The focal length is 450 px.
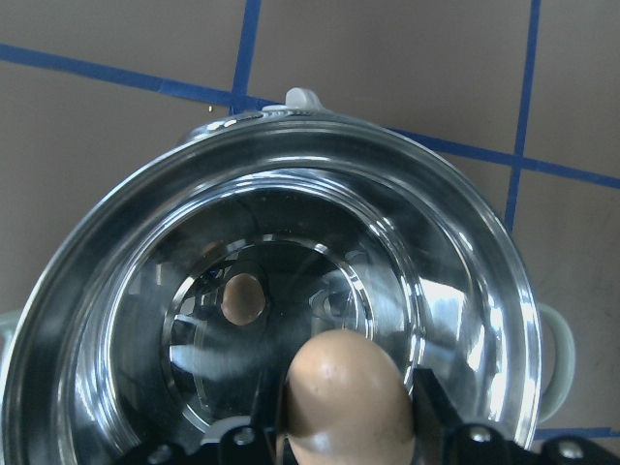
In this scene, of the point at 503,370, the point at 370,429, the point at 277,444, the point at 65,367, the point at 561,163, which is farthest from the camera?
the point at 561,163

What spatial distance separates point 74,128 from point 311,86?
0.160 metres

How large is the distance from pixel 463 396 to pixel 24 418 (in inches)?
8.50

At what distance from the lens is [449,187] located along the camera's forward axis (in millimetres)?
218

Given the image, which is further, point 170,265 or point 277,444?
point 170,265

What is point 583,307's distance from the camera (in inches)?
16.32

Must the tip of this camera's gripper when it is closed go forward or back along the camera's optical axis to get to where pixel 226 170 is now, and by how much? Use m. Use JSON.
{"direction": "forward", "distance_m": 0.033}

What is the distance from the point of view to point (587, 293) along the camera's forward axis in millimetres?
415

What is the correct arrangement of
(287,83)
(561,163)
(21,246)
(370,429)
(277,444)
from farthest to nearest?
(561,163) > (287,83) > (21,246) > (370,429) > (277,444)

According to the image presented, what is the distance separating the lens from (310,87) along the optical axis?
32.5cm

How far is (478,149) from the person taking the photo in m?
0.371

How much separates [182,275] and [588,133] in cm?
37.7

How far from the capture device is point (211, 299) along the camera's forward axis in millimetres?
271

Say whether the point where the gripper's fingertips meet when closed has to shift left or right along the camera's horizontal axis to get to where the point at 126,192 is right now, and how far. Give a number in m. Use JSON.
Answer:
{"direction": "left", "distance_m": 0.084}

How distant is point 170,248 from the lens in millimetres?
250

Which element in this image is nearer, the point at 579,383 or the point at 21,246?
the point at 21,246

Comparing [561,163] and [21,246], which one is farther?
[561,163]

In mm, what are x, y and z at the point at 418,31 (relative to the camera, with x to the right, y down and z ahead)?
(81, -157, 351)

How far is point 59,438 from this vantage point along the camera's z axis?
0.178 meters

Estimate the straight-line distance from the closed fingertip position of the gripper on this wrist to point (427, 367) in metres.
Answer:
0.137

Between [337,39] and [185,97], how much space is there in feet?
0.393

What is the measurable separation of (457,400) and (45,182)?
11.07 inches

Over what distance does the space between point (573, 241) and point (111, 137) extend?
1.282 ft

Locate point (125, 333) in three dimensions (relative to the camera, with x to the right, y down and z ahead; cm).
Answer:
(-10.4, 5.6, 24.7)

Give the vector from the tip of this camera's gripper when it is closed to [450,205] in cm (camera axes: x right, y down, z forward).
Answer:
(5.7, -7.1, 6.4)

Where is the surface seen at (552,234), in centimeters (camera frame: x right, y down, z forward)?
(21.3, 0.3, 39.9)

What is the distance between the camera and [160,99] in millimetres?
295
